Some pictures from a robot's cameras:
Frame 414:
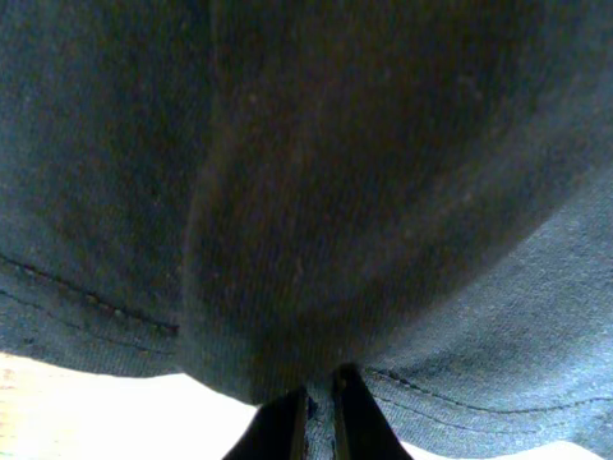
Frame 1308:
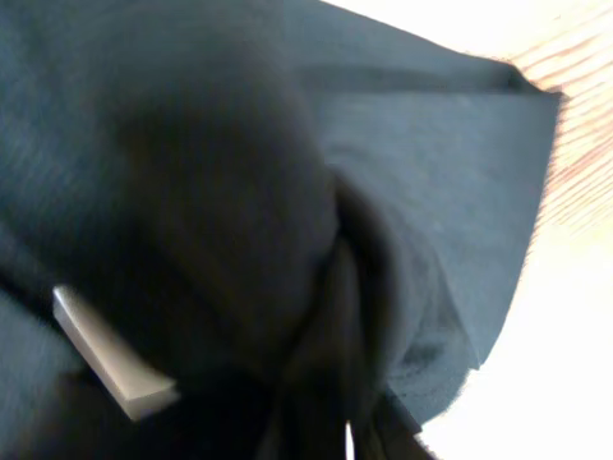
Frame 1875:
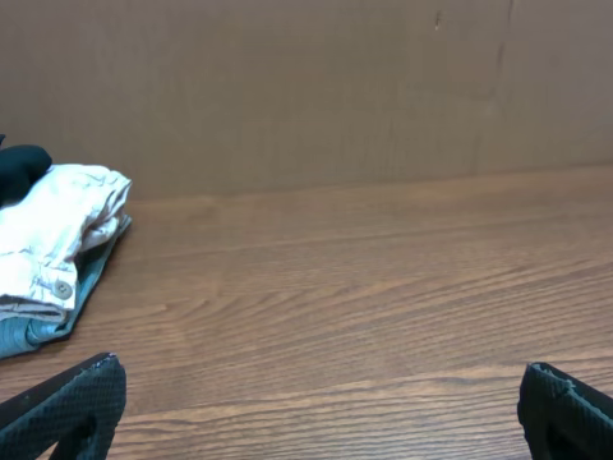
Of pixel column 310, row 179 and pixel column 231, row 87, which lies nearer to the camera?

Pixel column 231, row 87.

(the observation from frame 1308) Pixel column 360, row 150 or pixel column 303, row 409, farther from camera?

Pixel column 360, row 150.

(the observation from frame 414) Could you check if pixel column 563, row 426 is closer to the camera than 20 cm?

Yes.

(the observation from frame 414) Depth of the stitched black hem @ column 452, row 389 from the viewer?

10.0 cm.

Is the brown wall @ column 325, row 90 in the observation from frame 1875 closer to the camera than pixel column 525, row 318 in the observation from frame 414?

No.

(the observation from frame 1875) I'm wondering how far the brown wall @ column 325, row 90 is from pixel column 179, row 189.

24.9 cm.

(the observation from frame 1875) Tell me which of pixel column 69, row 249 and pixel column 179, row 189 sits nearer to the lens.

Pixel column 69, row 249.

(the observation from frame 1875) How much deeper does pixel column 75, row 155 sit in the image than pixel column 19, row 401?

48.9 cm.

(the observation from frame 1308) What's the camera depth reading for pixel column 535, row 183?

24.5 cm.

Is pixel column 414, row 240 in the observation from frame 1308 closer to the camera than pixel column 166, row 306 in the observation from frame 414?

No.

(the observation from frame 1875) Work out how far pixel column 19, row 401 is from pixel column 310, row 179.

56.3 cm.

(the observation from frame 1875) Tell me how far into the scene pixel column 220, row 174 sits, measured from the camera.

59.9 cm.

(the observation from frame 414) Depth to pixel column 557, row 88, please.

6.2 cm.

